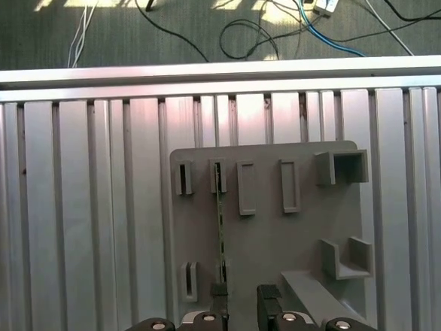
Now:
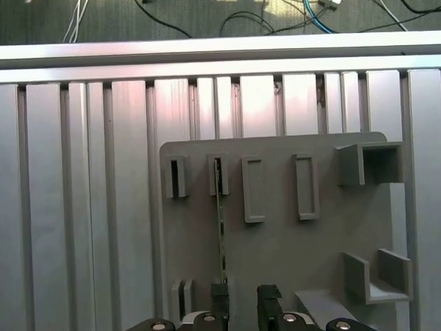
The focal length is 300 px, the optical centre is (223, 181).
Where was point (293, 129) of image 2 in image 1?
[280, 138]
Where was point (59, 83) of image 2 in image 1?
[86, 100]
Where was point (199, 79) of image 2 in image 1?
[202, 96]
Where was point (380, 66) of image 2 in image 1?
[352, 86]
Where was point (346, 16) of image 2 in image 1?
[339, 24]
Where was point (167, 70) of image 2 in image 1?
[175, 89]
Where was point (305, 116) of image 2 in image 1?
[289, 127]
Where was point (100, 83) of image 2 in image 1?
[120, 100]
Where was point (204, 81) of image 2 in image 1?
[206, 98]
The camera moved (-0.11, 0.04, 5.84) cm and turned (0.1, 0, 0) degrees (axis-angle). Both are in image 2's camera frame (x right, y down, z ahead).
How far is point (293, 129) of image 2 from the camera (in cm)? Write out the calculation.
Match in image 1: (280, 138)
Lens distortion: small
Corrected for the turn = (280, 138) rotated by (-0.1, 0, 0) degrees = (280, 139)
Parallax in x = 280 - 293 = -13 px
Pixels from centre = 280 - 223 = 57 px
Depth = (focal length × move right - pixels from centre × move ahead) / parallax = (300 × (-0.11) - 57 × 5.84) / (-13) = (-33 - 332.88) / (-13) = -365.88 / (-13) = 28.1 cm
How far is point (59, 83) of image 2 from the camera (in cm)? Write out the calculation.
Match in image 1: (86, 100)
Lens distortion: small
Corrected for the turn = (86, 100) rotated by (-0.1, 0, 0) degrees = (86, 101)
Parallax in x = 86 - 59 = 27 px
Pixels from centre = 86 - 223 = -137 px
Depth = (focal length × move right - pixels from centre × move ahead) / parallax = (300 × (-0.11) - (-137) × 5.84) / 27 = (-33 - (-800.08)) / 27 = 767.08 / 27 = 28.4 cm
